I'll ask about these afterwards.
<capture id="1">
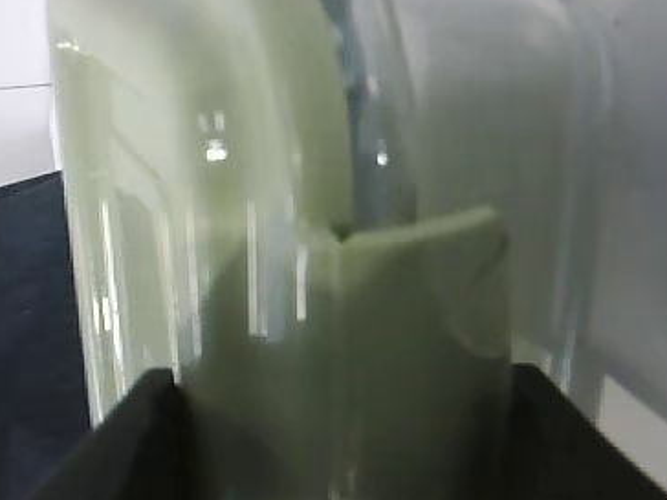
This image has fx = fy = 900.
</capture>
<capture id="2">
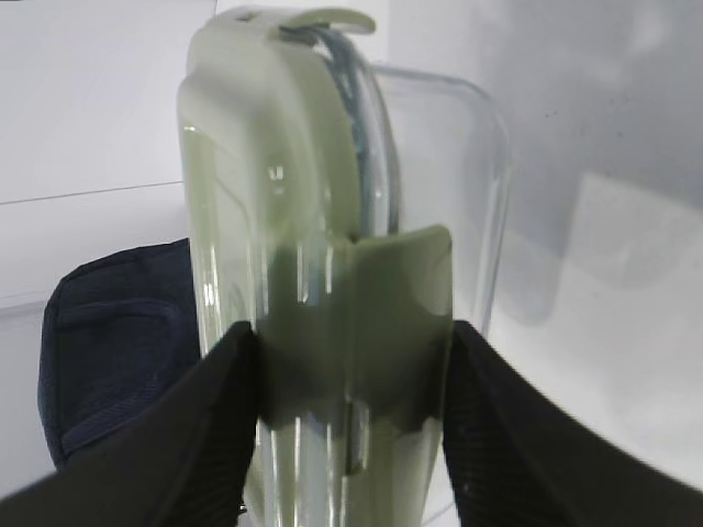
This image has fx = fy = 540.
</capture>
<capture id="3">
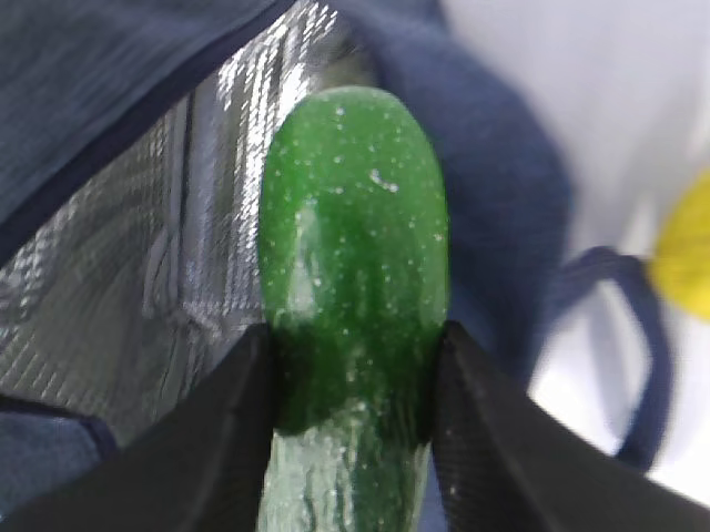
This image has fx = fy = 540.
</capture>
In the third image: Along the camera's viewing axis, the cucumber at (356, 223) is 10 cm out.
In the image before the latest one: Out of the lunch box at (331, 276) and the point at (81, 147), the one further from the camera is the point at (81, 147).
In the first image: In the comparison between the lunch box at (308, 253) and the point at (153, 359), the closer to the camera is the lunch box at (308, 253).
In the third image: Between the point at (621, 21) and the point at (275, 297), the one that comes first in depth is the point at (275, 297).
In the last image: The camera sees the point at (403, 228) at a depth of 10 cm.
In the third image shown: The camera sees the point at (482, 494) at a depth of 8 cm.
